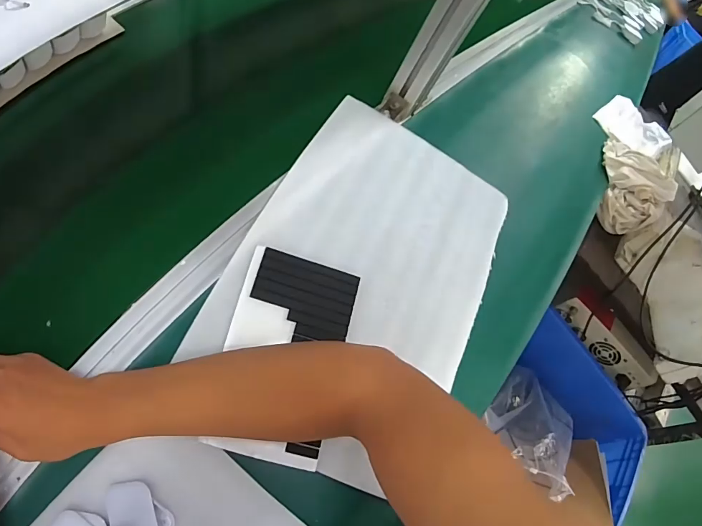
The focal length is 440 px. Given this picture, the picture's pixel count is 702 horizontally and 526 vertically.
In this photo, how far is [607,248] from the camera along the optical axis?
2.246ft

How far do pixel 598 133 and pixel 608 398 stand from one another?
0.549 m

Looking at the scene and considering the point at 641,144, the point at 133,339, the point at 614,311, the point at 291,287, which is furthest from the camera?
the point at 641,144

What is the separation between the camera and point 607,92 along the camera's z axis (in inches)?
33.17

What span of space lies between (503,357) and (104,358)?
1.373 ft

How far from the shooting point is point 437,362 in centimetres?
44.2

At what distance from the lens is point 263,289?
42.2 centimetres

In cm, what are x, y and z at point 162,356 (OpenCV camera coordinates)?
(-17.5, 8.4, 37.6)

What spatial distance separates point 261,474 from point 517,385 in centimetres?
59.8

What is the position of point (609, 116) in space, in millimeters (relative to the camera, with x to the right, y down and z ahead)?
(538, -323, 775)

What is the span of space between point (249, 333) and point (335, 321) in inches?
3.32

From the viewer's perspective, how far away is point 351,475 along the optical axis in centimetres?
37.3

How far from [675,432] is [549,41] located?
0.927 meters

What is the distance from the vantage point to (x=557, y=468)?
0.597 metres

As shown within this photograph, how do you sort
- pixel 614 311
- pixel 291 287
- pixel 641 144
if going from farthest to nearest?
1. pixel 641 144
2. pixel 614 311
3. pixel 291 287

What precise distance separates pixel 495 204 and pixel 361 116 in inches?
8.09

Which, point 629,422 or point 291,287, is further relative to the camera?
point 629,422

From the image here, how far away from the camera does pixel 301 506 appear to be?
355mm

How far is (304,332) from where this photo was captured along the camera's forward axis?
419mm

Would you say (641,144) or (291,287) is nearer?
(291,287)

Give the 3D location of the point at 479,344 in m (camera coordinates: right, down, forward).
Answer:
(0.141, 0.088, 0.465)

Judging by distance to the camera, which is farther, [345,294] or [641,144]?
[641,144]

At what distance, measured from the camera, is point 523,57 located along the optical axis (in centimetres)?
76.1
